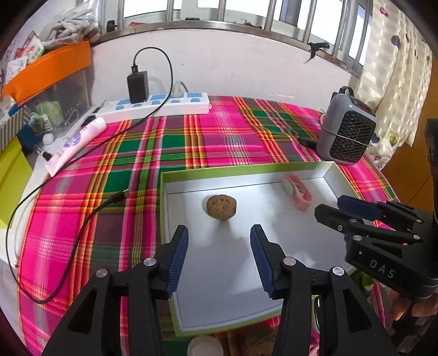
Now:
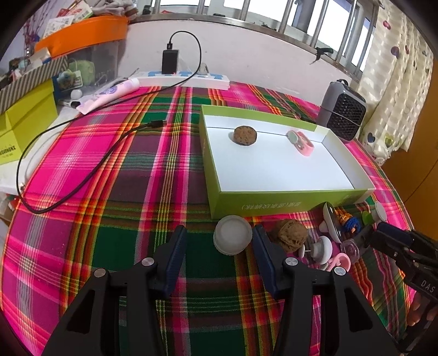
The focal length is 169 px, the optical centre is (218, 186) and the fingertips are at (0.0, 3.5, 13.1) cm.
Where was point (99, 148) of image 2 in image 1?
[68, 232]
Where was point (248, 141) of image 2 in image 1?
[226, 215]
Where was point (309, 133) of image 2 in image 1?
[308, 172]
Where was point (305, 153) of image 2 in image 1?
[301, 207]
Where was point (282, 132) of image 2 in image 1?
[273, 179]
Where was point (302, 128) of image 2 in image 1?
[299, 170]
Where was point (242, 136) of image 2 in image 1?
[217, 210]
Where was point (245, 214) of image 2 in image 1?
[218, 330]
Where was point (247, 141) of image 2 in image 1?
[224, 214]
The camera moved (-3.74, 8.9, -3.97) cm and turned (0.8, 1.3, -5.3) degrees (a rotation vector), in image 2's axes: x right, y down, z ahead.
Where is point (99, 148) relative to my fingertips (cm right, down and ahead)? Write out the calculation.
Match in image 1: (68, 232)
Lens distortion: too large to triangulate
Depth by eye ~ 17.0 cm
Right of the camera ~ -15.1 cm
Down from the camera ~ -4.8 cm
From the fingertips = (right, down, depth) - fingertips = (-15.1, -4.8, 17.0) - (0.0, 3.5, 13.1) = (-15.1, -8.3, 3.9) cm
If I closed now, would that point be between the fingertips? no
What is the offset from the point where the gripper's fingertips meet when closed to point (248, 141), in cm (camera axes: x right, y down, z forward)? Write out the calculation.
Match in image 1: (226, 215)
Lens distortion: small
Corrected for the turn = (226, 215) rotated by (-0.8, -1.3, 5.3) degrees = (219, 218)
Shift in y = 218 - 141 = 77 px
Pixels from centre = 218 - 186 = 32 px
Depth = (focal length * move down - pixels from centre * move ahead) / shift = (169 * 8.9 - 32 * (-3.97)) / 77 = (1504.1 - (-127.04)) / 77 = 1631.14 / 77 = 21.2 cm
Right of the camera ~ 3.9 cm
Down from the camera ~ -5.8 cm
From the fingertips = (right, down, depth) - fingertips = (3.9, -5.8, 21.2) - (0.0, 3.5, 13.1) = (3.9, -9.3, 8.1) cm
If I closed now, would that point be between the fingertips? no
